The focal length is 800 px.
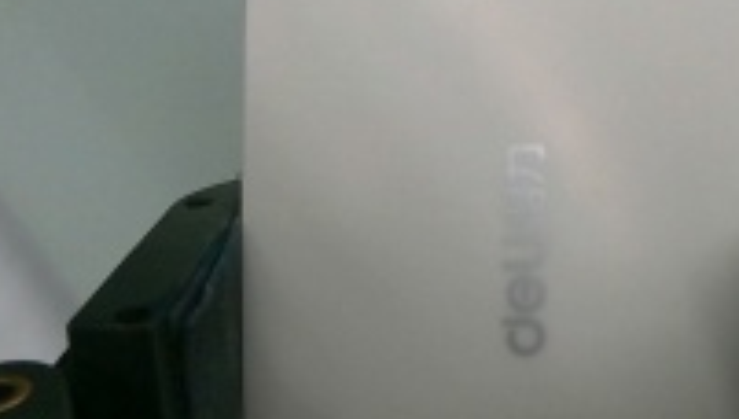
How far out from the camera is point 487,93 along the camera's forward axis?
86 mm

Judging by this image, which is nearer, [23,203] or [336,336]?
[336,336]

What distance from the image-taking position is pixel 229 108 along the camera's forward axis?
207 millimetres

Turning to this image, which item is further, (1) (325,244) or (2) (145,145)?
(2) (145,145)

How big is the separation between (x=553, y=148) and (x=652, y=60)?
0.015 m

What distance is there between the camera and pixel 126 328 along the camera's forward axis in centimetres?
6.9

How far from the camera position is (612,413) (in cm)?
8.4

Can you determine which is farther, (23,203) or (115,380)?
(23,203)

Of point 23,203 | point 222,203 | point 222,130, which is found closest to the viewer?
point 222,203

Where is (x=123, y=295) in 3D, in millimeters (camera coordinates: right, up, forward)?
(-22, -8, 75)

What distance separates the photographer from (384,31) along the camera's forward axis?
0.087 meters

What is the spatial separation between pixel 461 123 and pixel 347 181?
0.014 meters

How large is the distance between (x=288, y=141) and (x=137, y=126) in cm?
14.7

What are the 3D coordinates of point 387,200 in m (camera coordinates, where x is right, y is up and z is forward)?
(0.002, 0.001, 0.086)

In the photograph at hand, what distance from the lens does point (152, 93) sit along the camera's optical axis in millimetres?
220

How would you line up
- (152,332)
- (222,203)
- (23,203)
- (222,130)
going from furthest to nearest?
(23,203)
(222,130)
(222,203)
(152,332)

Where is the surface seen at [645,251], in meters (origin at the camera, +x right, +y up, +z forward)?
(0.030, -0.005, 0.084)

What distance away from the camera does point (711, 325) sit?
0.277 feet

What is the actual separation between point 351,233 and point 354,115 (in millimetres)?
13

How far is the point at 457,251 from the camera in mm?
85

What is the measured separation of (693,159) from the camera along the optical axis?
0.278ft

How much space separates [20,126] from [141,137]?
48mm

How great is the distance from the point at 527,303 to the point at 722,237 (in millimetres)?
23
